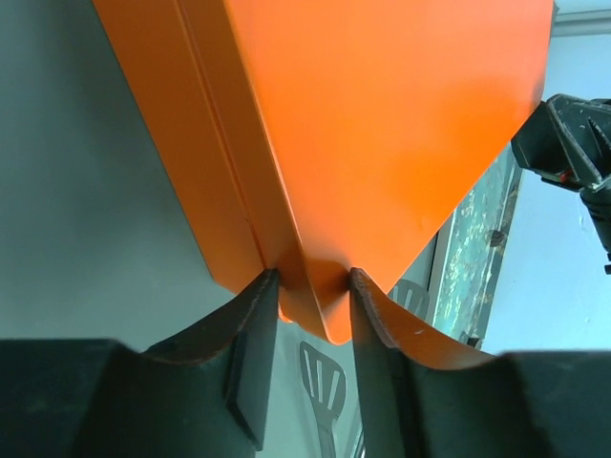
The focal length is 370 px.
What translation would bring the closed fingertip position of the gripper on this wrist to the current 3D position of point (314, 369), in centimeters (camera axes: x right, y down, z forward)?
(0.2, 8.3, 12.1)

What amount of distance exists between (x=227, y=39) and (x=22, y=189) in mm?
88

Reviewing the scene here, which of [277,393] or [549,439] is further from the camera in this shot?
[277,393]

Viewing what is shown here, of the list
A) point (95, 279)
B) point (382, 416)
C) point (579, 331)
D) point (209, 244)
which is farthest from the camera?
point (579, 331)

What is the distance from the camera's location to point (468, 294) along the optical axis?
58.5 centimetres

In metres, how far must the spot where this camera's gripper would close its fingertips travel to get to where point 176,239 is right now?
0.07

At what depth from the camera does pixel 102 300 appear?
15.2 centimetres

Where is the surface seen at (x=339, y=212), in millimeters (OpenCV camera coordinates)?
(10, -6, 135)

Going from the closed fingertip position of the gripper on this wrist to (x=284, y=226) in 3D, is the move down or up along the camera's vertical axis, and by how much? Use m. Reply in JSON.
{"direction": "up", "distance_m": 0.020}

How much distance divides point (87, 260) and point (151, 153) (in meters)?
0.05

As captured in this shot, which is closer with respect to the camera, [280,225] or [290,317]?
[280,225]

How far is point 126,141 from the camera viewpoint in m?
0.14

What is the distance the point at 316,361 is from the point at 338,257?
0.15m

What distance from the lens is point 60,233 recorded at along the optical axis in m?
0.13

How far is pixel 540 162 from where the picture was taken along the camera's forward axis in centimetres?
36.7

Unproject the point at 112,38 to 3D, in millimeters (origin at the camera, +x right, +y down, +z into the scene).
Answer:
(-69, -66, 128)

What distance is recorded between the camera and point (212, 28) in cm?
9.3

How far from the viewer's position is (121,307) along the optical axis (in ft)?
0.53

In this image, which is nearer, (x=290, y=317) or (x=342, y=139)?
(x=342, y=139)

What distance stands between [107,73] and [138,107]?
0.01m

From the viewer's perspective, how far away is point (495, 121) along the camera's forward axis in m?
0.25

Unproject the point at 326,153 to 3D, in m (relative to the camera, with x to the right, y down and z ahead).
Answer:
(0.005, -0.025, 0.123)

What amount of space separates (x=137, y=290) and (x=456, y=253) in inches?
16.57

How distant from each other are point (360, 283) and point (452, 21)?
135 mm

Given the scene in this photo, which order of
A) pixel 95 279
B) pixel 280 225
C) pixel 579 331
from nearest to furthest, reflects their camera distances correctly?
pixel 280 225, pixel 95 279, pixel 579 331

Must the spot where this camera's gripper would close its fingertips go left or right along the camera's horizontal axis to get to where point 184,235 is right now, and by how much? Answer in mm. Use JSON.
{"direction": "left", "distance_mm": 60}

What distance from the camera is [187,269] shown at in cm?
18.1
